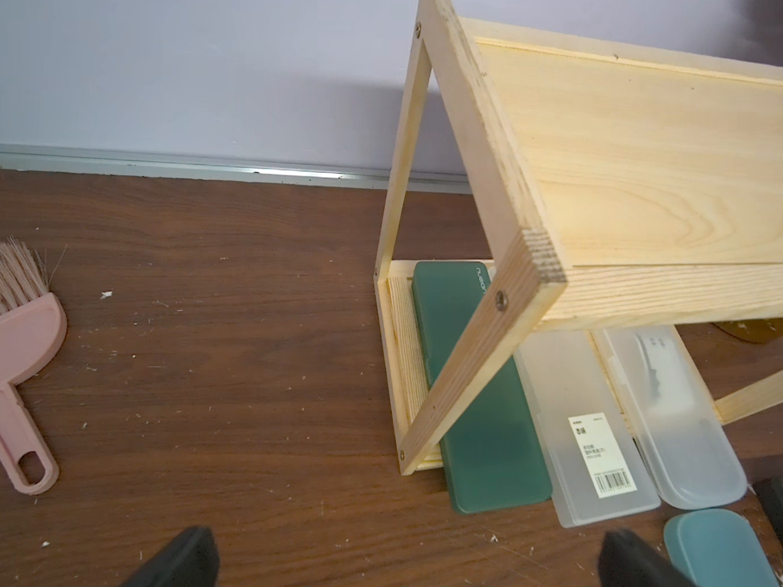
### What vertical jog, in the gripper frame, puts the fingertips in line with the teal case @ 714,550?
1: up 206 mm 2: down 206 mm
2

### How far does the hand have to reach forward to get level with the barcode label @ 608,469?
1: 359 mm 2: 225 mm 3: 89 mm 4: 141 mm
4

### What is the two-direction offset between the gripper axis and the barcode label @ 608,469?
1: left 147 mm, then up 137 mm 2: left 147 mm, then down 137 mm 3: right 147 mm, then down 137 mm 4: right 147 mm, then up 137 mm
3

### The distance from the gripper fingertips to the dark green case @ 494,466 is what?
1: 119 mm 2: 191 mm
2

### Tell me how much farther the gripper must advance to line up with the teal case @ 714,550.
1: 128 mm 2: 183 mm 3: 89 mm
1

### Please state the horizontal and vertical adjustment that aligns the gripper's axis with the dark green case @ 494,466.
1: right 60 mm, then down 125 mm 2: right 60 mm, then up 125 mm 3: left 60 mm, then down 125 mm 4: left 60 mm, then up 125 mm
1

